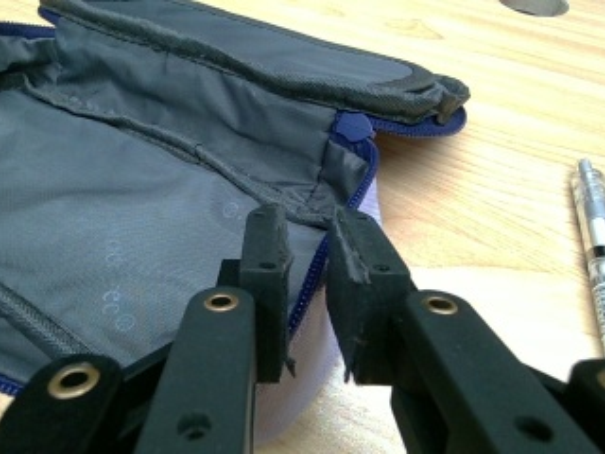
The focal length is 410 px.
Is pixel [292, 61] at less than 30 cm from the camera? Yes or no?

Yes.

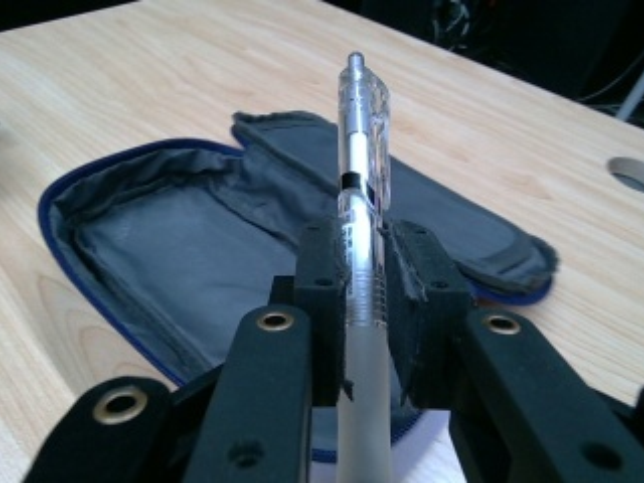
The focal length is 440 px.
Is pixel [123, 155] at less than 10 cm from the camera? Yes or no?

No.

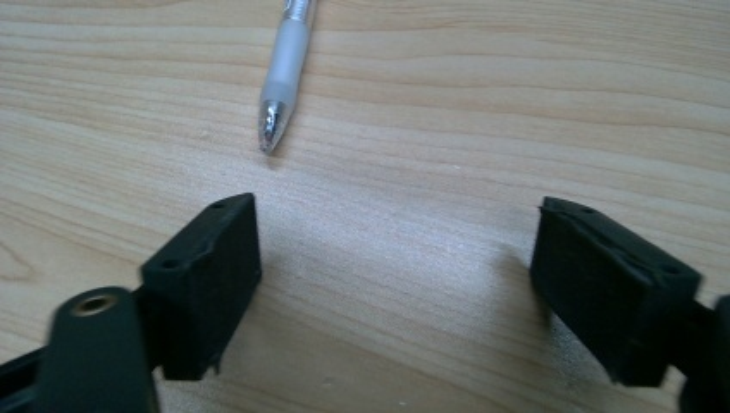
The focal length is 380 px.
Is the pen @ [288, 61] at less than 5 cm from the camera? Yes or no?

No.

